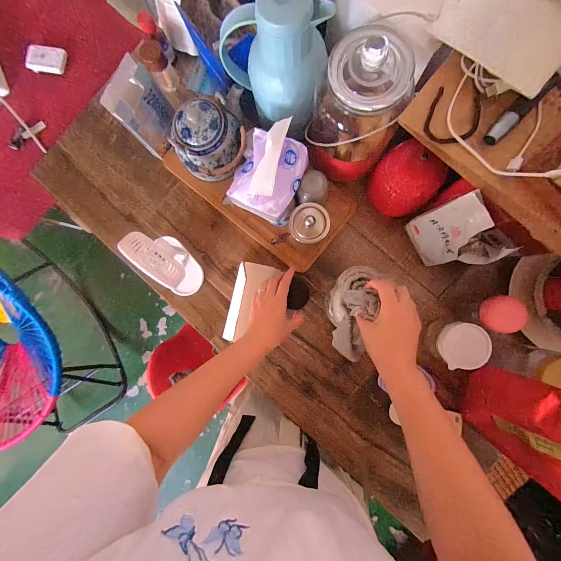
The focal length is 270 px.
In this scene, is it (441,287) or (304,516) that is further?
(441,287)

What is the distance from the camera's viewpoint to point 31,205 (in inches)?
47.57

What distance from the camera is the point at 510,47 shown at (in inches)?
13.22

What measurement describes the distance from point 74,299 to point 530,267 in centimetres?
184.1

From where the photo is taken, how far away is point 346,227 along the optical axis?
58.1 cm

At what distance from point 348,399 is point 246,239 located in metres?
0.414

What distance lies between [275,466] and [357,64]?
0.602 meters

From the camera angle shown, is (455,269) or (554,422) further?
(455,269)

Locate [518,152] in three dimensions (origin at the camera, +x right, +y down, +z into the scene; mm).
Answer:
(319, -171, 359)

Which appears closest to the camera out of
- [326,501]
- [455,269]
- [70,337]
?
[326,501]

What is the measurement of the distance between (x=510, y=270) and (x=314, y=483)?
537 millimetres

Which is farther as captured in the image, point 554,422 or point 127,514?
point 554,422

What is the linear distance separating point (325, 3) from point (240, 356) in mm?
534

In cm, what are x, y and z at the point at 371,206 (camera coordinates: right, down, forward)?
(19.2, -15.6, 56.8)

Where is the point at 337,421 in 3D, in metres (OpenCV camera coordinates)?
(0.124, 0.307, 0.583)

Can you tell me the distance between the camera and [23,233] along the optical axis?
3.994 ft

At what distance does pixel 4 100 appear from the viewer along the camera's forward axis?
29.60 inches

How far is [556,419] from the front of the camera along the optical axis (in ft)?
1.178

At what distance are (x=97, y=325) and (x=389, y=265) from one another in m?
1.497

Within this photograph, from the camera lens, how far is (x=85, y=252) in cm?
140.1

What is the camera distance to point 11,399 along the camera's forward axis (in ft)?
3.411

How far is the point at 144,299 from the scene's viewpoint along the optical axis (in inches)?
55.22

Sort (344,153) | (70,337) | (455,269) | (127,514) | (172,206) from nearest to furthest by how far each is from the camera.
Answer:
(127,514) → (344,153) → (455,269) → (172,206) → (70,337)
